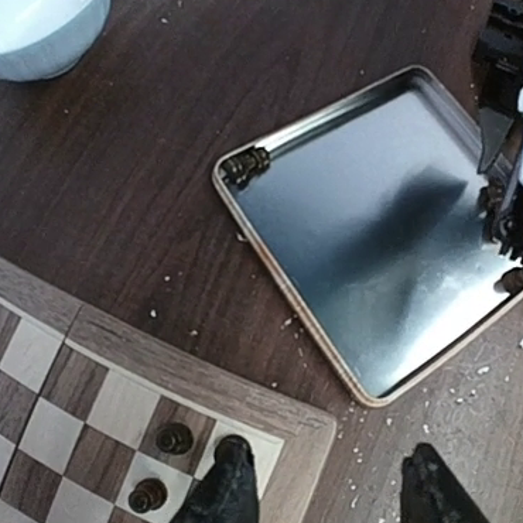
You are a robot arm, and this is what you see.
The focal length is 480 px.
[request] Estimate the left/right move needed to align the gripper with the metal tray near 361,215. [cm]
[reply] 1.8 cm to the right
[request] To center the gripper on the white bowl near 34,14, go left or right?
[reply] left
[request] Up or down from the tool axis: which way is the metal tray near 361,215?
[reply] down
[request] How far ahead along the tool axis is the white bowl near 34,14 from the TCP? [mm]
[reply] 274 mm
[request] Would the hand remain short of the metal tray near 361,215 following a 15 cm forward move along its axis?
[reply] yes
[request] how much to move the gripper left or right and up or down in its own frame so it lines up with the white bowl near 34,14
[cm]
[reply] 23.1 cm to the left, 10.8 cm up
